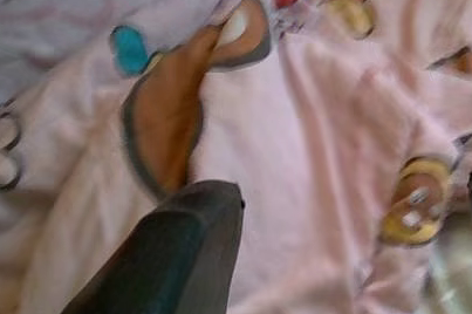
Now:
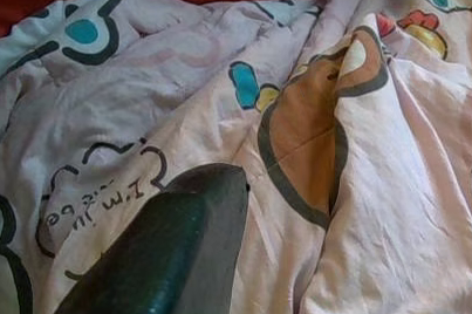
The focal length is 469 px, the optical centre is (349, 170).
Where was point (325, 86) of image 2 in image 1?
[202, 57]
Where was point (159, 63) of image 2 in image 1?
[37, 21]
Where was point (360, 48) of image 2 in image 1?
[239, 19]
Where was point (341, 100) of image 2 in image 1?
[207, 74]
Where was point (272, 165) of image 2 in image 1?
[130, 140]
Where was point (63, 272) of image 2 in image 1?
out of view
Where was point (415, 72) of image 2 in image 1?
[311, 48]
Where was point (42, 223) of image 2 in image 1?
out of view
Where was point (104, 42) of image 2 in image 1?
out of view
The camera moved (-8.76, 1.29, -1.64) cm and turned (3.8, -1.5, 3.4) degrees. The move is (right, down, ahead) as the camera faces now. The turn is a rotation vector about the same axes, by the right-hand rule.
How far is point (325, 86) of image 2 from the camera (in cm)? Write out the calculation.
In image 1: (202, 57)
Lens distortion: small
With the camera's turn undone = (202, 57) rotated by (-3.8, 1.5, -3.4) degrees = (212, 98)
Disparity in x = 212 − 325 = -113 px
Pixels from centre = 212 − 349 = -137 px
Depth = (focal length × move right − pixels from centre × move ahead) / disparity = (469 × (-8.76) − (-137) × (-1.64)) / (-113) = (-4108.44 − 224.68) / (-113) = -4333.12 / (-113) = 38.3 cm
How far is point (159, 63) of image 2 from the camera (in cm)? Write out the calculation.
In image 1: (37, 21)
Lens distortion: small
With the camera's turn undone = (37, 21) rotated by (-3.8, 1.5, -3.4) degrees = (52, 74)
Disparity in x = 52 − 159 = -107 px
Pixels from centre = 52 − 349 = -297 px
Depth = (focal length × move right − pixels from centre × move ahead) / disparity = (469 × (-8.76) − (-297) × (-1.64)) / (-107) = (-4108.44 − 487.08) / (-107) = -4595.52 / (-107) = 42.9 cm
